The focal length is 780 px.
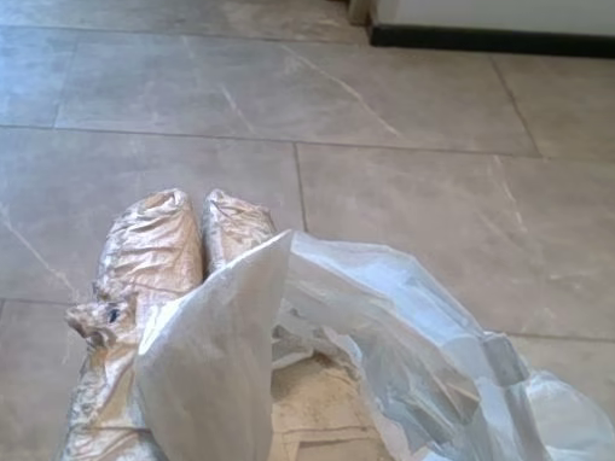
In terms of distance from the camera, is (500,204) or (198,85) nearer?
(500,204)

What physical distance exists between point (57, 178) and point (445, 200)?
60.6cm

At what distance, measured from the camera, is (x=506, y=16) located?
5.495 feet

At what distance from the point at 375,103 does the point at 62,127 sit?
0.569 m

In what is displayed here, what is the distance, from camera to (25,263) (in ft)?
3.393

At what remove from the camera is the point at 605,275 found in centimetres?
121.7

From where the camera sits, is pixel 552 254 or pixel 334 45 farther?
pixel 334 45

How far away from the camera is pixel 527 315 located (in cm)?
112.6

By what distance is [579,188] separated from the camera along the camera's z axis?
4.520 ft

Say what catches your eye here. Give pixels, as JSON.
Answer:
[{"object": "trash bag", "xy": [441, 406]}]

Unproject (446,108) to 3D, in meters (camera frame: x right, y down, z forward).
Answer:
(0.236, -0.221, 1.522)

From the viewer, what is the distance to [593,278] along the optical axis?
1208mm

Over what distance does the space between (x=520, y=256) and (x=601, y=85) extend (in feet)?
1.955

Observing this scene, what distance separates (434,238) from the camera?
4.001ft

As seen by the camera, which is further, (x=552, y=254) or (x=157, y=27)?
(x=157, y=27)

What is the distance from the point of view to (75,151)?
125.3 cm

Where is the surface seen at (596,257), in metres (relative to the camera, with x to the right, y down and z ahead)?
(0.399, 0.041, 1.244)

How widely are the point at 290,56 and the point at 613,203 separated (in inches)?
24.98
